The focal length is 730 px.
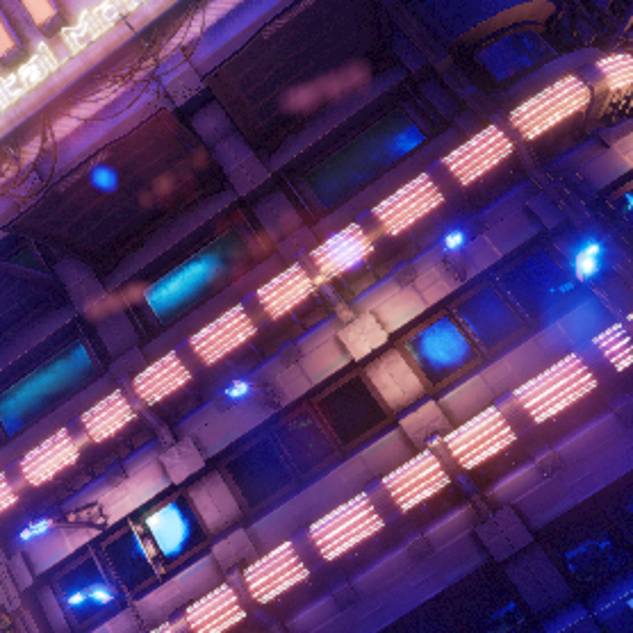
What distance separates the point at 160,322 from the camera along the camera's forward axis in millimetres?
18292

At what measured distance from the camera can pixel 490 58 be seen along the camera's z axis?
58.7 ft

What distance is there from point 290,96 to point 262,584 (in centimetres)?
1051

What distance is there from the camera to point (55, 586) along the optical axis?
1791cm

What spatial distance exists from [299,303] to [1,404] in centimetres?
856

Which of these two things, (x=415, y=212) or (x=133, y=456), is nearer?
(x=415, y=212)

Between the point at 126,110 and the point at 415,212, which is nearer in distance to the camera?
the point at 415,212

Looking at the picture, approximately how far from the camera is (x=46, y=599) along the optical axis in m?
17.8

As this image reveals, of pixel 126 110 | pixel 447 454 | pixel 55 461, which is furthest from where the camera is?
pixel 126 110

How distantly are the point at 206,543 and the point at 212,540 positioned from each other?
463 millimetres

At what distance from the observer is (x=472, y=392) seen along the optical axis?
16483 mm

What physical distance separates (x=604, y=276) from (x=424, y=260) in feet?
12.0

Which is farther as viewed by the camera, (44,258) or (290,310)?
(44,258)

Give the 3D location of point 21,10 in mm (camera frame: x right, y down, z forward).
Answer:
(-7885, -8195, 17675)

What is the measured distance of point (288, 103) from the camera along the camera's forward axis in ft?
54.7

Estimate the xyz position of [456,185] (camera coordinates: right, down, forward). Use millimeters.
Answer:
(2923, -2899, 16036)

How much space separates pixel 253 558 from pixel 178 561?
2.07 meters

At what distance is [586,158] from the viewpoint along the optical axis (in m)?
16.7

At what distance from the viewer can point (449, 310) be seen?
1712 cm

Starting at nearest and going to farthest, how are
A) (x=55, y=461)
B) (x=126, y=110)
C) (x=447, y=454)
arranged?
(x=447, y=454) → (x=55, y=461) → (x=126, y=110)

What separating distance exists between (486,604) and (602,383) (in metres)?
5.25

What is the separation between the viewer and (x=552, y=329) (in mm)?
16370

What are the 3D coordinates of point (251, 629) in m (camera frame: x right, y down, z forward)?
(-1.55, 6.61, 16.86)
